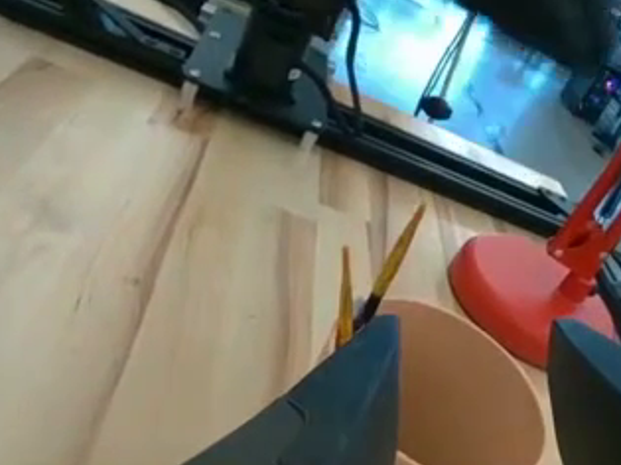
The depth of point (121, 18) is 59 centimeters.
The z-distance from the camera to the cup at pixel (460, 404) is 23 centimeters.
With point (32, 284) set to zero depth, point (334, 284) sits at 10 centimeters.
